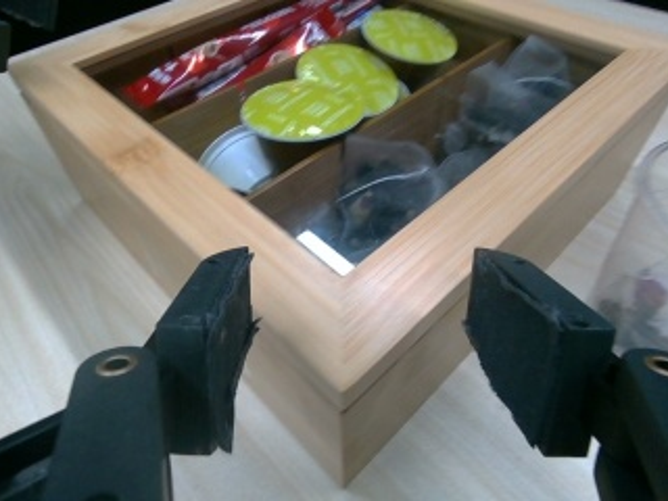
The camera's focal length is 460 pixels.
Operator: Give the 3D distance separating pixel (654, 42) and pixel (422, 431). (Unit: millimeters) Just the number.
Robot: 202
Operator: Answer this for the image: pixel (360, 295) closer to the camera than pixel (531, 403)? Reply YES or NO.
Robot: NO
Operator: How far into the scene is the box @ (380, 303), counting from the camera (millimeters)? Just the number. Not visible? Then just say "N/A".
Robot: 119
